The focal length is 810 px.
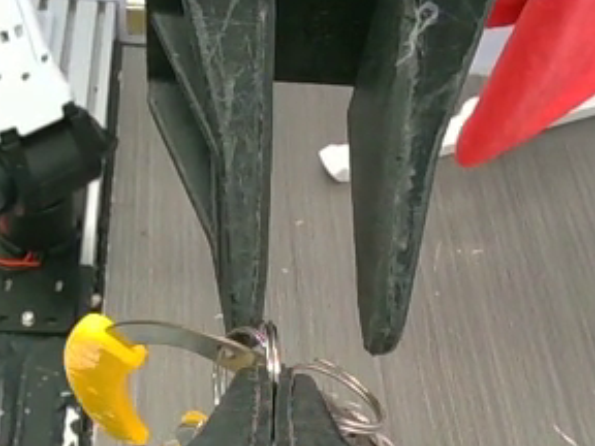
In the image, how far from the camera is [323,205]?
0.753m

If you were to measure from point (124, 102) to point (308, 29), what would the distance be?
0.628 metres

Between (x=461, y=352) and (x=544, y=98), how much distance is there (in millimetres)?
218

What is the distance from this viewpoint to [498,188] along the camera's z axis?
31.73 inches

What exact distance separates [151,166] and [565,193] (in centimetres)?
40.7

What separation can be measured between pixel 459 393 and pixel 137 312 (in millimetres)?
270

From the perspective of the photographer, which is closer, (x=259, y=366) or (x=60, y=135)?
(x=259, y=366)

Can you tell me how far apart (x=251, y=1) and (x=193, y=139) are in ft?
0.162

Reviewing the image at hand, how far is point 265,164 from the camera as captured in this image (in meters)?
0.157

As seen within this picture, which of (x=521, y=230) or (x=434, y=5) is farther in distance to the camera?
(x=521, y=230)

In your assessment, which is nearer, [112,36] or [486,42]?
[112,36]

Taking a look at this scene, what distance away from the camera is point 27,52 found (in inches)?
20.90

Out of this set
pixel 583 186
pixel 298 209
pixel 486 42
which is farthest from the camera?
pixel 486 42

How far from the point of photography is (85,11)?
86.4 cm

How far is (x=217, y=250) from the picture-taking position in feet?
0.552

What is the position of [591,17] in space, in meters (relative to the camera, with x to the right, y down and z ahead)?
(0.197, -0.137, 0.557)

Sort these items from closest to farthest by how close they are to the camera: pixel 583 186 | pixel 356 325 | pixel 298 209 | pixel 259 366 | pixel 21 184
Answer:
1. pixel 259 366
2. pixel 21 184
3. pixel 356 325
4. pixel 298 209
5. pixel 583 186

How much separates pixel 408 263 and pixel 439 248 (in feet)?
1.949

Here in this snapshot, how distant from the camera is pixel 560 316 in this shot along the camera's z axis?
72.0cm

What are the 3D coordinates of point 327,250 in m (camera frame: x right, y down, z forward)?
(0.027, 0.026, 0.722)

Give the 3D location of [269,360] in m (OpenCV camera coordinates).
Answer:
(-0.005, 0.026, 0.153)

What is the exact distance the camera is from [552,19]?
20.27 inches

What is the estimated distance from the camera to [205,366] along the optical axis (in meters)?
0.633
